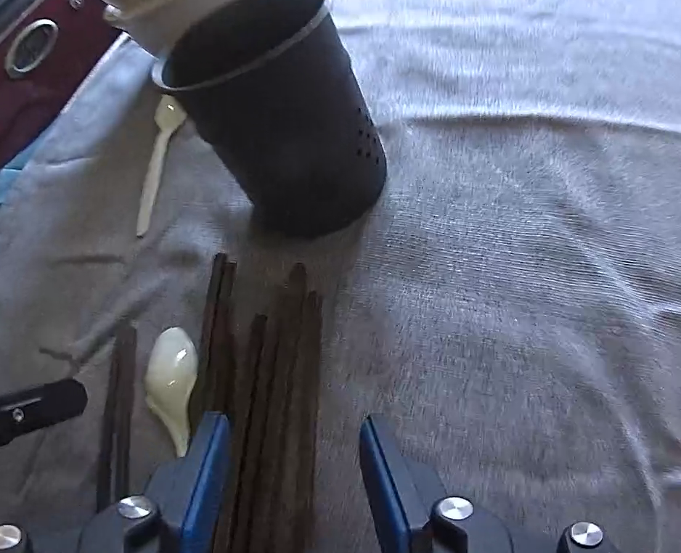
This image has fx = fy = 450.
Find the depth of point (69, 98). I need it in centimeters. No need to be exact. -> 52
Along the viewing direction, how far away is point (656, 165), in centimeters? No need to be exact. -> 18
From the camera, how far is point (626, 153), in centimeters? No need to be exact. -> 19
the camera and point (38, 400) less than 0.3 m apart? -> Yes.
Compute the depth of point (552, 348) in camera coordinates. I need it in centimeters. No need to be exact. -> 16
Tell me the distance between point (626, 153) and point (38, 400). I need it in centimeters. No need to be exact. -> 30
